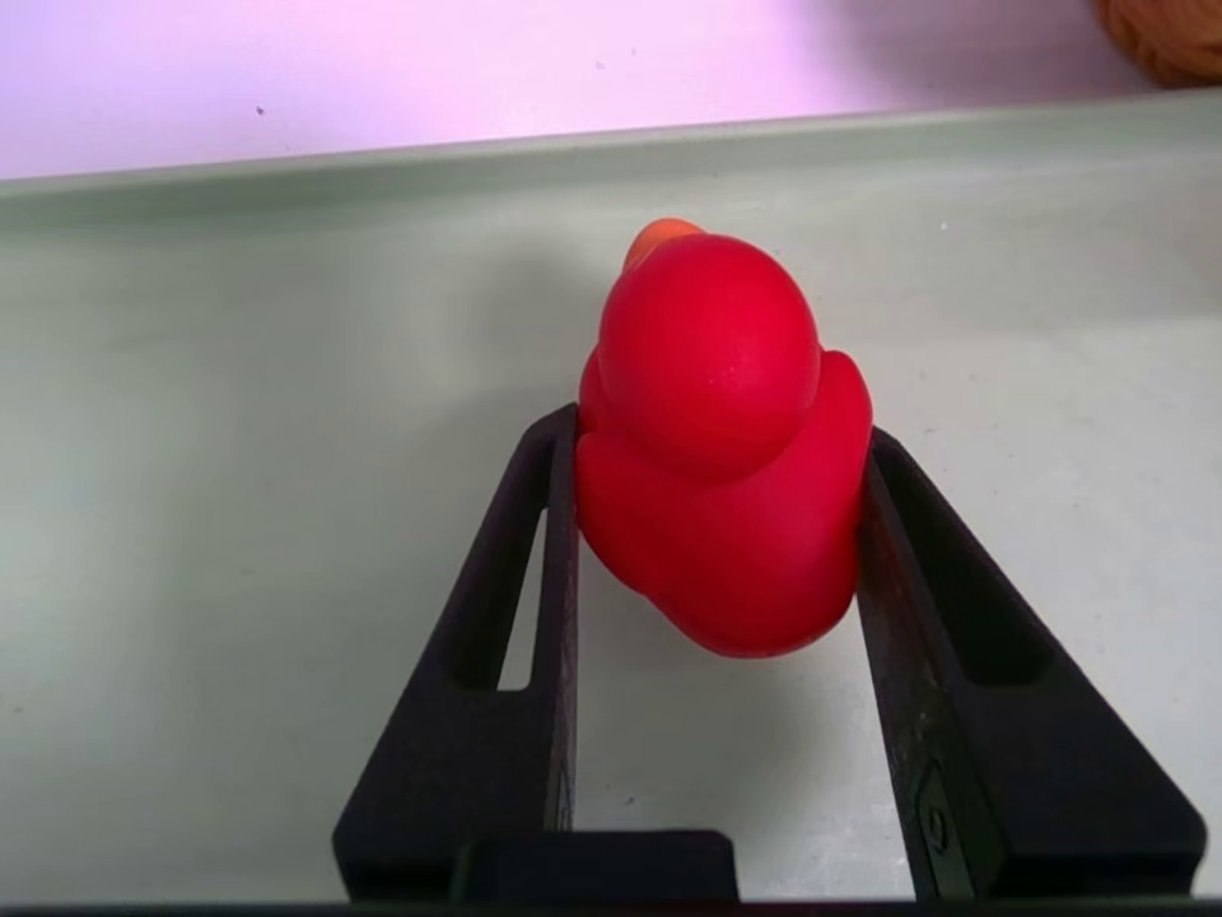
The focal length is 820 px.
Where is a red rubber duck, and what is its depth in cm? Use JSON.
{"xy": [723, 409], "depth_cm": 11.0}
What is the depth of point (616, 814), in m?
0.145
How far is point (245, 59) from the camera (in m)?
0.164
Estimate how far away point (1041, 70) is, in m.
0.173
